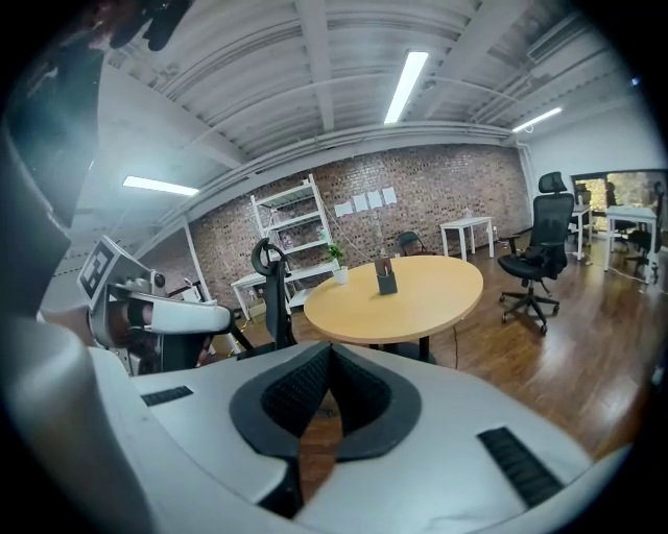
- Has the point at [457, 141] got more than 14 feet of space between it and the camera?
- no
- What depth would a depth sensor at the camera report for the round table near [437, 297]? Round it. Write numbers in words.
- two feet
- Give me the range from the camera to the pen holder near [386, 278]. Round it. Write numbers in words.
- two feet
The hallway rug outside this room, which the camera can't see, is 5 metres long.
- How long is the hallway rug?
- The hallway rug is 5 metres long.
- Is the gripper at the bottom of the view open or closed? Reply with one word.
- Open
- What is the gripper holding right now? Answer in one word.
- Nothing
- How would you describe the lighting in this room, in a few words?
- Bright, from overhead strip lights
